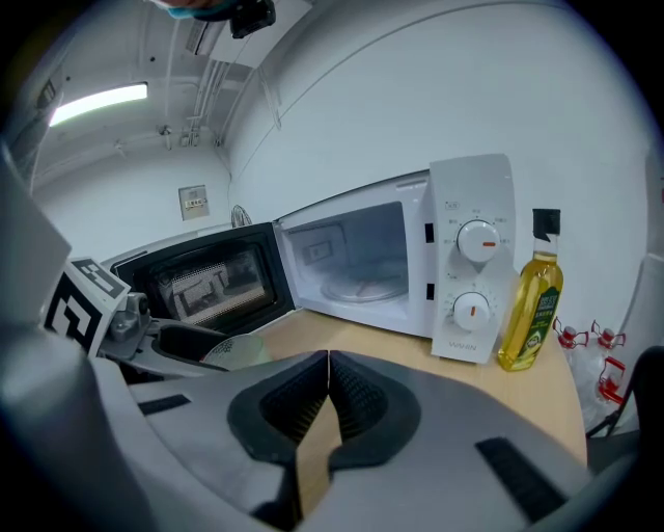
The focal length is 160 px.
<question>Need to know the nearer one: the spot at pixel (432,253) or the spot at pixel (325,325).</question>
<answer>spot at pixel (432,253)</answer>
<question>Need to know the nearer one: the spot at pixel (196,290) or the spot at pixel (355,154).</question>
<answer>spot at pixel (196,290)</answer>
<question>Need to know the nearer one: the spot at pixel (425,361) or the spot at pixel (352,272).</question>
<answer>spot at pixel (425,361)</answer>
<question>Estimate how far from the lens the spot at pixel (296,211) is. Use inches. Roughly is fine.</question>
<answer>12</answer>
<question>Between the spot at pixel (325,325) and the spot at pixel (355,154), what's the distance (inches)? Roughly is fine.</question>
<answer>39</answer>
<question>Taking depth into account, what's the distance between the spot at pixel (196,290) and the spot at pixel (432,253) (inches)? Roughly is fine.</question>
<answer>16</answer>
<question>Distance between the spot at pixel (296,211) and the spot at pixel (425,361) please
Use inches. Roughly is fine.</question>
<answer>14</answer>
